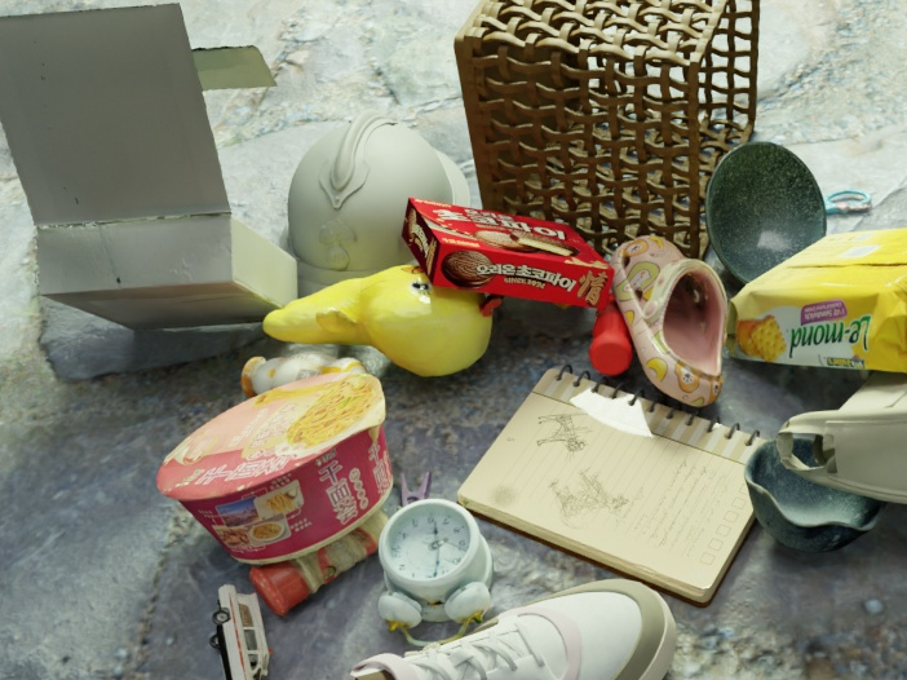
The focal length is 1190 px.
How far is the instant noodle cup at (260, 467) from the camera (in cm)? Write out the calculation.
Edge pixels: (160, 492), (386, 406)
Physical span across the line of sight ≈ 18.5 cm
Apparent span = √((386 − 160)² + (492 − 406)²) = 242 px
Distance from the camera = focal length × physical span ÷ apparent span = 1190 × 18.5 ÷ 242 = 91.0 cm
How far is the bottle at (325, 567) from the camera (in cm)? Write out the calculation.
Edge pixels: (249, 580), (387, 518)
Physical span across the line of sight ≈ 11.5 cm
Apparent span = √((387 − 249)² + (580 − 518)²) = 151 px
Distance from the camera = focal length × physical span ÷ apparent span = 1190 × 11.5 ÷ 151 = 90.6 cm
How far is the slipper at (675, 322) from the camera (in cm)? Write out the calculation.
Edge pixels: (648, 235), (712, 403)
Physical span across the line of sight ≈ 15.4 cm
Apparent span = √((712 − 648)² + (403 − 235)²) = 180 px
Distance from the camera = focal length × physical span ÷ apparent span = 1190 × 15.4 ÷ 180 = 101.8 cm
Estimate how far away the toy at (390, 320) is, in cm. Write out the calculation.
Edge pixels: (271, 311), (475, 362)
Physical span across the line of sight ≈ 18.2 cm
Apparent span = √((475 − 271)² + (362 − 311)²) = 210 px
Distance from the camera = focal length × physical span ÷ apparent span = 1190 × 18.2 ÷ 210 = 103.1 cm
